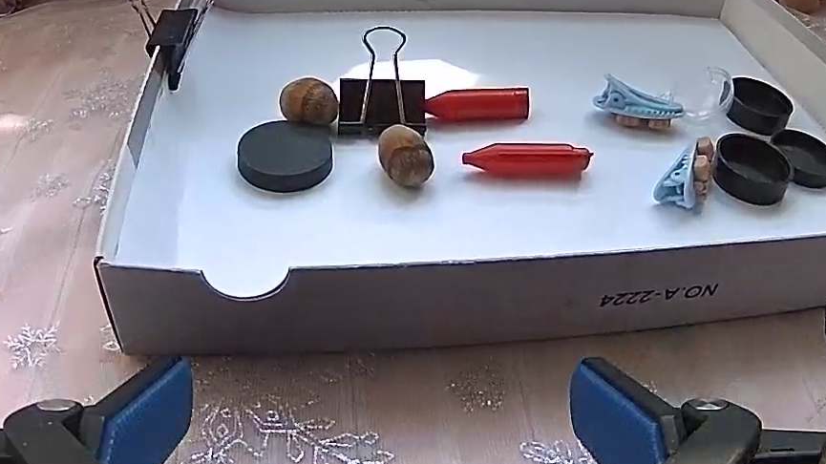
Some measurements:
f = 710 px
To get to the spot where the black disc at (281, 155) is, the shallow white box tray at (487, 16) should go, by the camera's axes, 8.9 cm left, 7.9 cm down and 11.7 cm back.
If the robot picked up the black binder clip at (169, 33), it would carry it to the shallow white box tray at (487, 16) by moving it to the right in the frame.
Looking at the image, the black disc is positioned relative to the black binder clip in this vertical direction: down.
